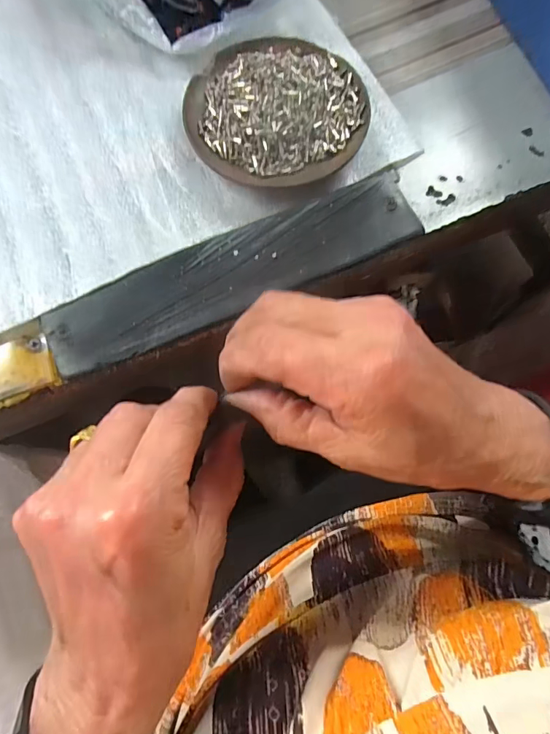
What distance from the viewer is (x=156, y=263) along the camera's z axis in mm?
254

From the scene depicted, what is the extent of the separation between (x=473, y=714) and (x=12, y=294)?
29.3cm

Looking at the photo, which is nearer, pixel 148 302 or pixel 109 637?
pixel 109 637

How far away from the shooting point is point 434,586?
231 mm

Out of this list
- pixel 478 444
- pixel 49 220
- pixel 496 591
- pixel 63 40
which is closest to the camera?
pixel 478 444

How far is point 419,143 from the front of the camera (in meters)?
0.29

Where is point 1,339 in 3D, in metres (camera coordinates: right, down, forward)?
(-0.159, -0.016, 0.251)

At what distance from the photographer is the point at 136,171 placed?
0.28m

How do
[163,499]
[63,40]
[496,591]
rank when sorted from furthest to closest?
[63,40], [496,591], [163,499]

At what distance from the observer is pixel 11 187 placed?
0.911ft

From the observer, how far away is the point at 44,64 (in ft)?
0.97

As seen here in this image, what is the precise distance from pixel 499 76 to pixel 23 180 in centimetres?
33.5

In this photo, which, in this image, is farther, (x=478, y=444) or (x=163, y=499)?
(x=478, y=444)

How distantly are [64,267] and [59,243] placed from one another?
0.02 meters

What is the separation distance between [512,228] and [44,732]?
0.88m

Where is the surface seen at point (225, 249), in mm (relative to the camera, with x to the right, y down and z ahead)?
(-30, -70, 258)

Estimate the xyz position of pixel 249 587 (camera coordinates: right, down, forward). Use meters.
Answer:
(-0.019, 0.163, 0.319)

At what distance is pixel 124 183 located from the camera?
278mm

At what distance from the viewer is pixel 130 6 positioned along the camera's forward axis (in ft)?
0.93

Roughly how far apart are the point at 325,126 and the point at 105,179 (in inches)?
5.68

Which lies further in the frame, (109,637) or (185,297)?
(185,297)

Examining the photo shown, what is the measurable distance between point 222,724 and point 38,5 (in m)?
0.47

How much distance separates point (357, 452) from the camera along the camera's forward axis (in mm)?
165
